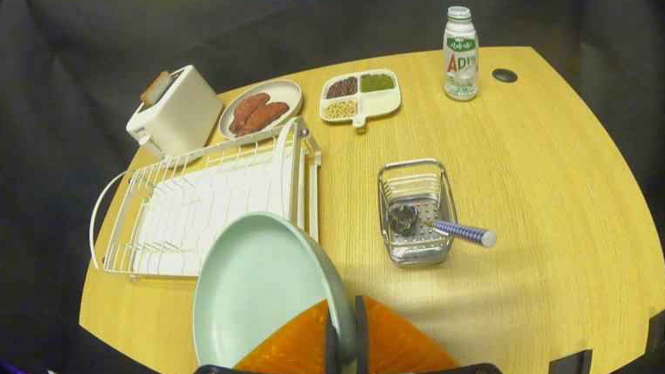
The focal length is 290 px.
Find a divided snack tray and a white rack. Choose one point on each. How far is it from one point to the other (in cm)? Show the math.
Divided snack tray: pixel (379, 103), depth ≈ 50.1 cm
White rack: pixel (247, 175), depth ≈ 47.4 cm
Offset across the image ≈ 27.6 cm
Depth offset = 50.1 − 47.4 = 2.7 cm
Straight-line distance = √(offset across the image² + depth offset²) = √(27.6² + 2.7²) = 27.7 cm
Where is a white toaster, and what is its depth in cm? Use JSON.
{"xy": [169, 127], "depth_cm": 47.1}
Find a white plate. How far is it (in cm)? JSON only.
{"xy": [285, 92], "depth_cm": 60.3}
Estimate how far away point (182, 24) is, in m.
0.549
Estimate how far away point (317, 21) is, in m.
0.619
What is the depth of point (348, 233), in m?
0.376
